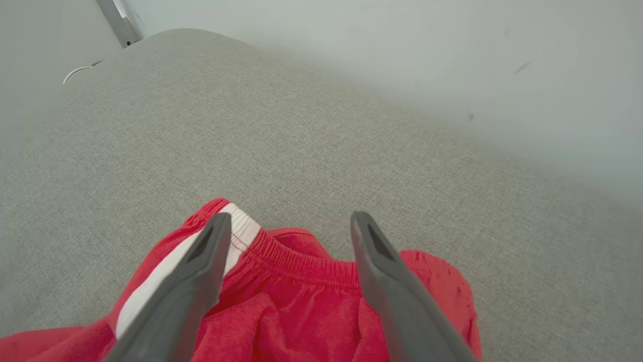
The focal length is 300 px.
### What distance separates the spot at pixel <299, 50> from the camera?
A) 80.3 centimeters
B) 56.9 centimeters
B) 56.9 centimeters

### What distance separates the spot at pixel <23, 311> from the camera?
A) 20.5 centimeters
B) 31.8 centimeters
A) 20.5 centimeters

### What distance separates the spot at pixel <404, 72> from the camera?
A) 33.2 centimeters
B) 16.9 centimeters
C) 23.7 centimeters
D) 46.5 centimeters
D) 46.5 centimeters

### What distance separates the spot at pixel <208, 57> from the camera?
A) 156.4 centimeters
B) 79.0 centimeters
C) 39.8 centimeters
C) 39.8 centimeters

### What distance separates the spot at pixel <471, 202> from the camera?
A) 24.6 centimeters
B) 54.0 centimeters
A) 24.6 centimeters

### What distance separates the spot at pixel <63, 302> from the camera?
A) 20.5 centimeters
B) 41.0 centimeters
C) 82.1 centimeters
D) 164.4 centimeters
A) 20.5 centimeters

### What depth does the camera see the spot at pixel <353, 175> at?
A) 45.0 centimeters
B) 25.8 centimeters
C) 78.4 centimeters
B) 25.8 centimeters

